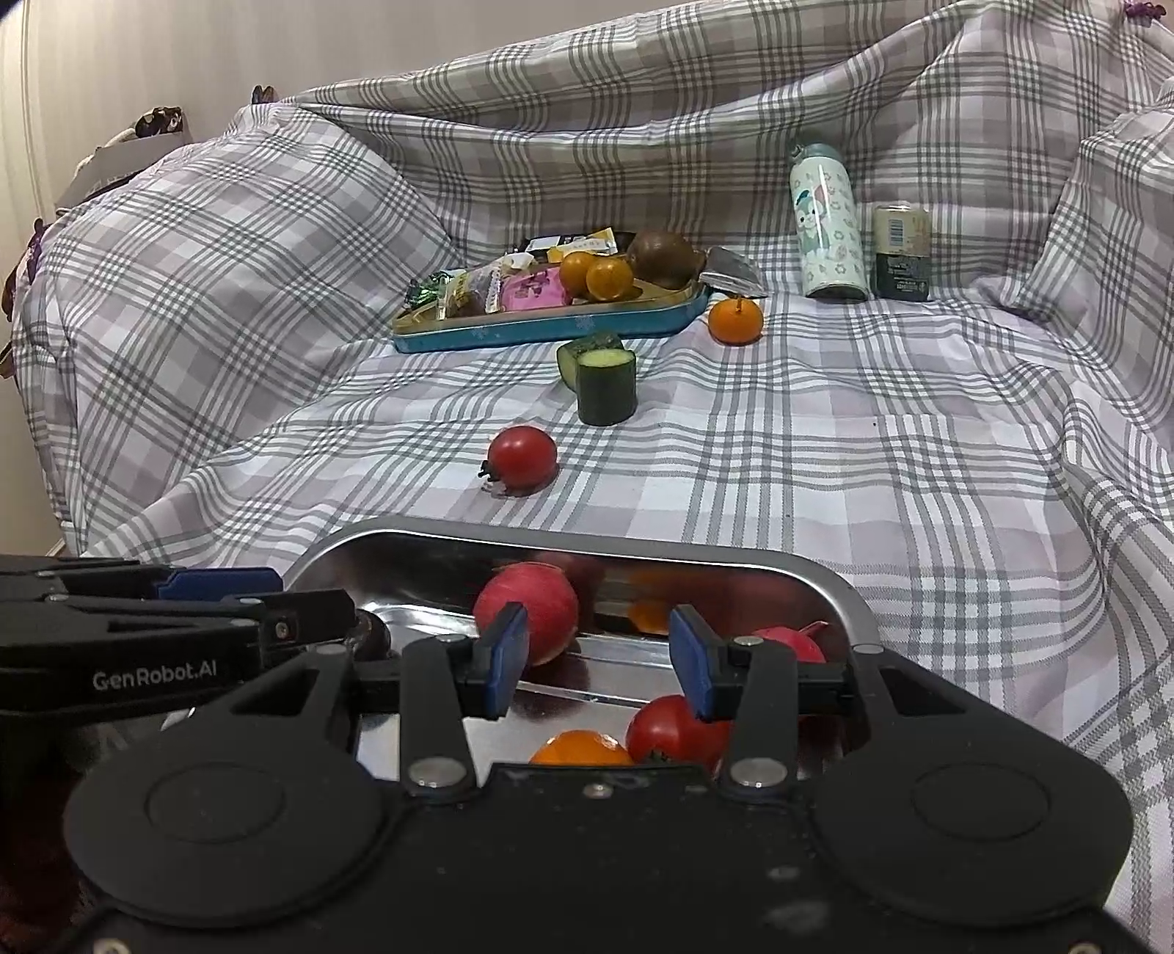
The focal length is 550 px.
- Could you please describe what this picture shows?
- A black gripper reaches over a shiny metal tray of red and orange produce, with more produce, a blue-edged tray of snacks, a bottle and a can on a plaid cloth beyond it.
- For this image, determine the depth of the steel tray seen at <822, 580>. Report lengths in inches. Reply in plain English.
- It's about 7.6 inches away.
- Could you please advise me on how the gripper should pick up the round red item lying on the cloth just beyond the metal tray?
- Close the jaws gently around its sides, as it is round and could roll away or bruise if squeezed hard.
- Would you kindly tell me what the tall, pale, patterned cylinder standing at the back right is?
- It appears to be a drink bottle or flask with a printed design.
- Give me the width of the tangerine seen at <736, 320>, please. Report lengths in inches. Reply in plain English.
- Just about 1.7 inches.
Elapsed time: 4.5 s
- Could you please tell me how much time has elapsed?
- The elapsed time is 4.5 s.
- The blue tin tray seen at <544, 331> from the orange fruit seen at <580, 749>, distance in inches? Reply in plain English.
- Around 14.5 inches, point to point.
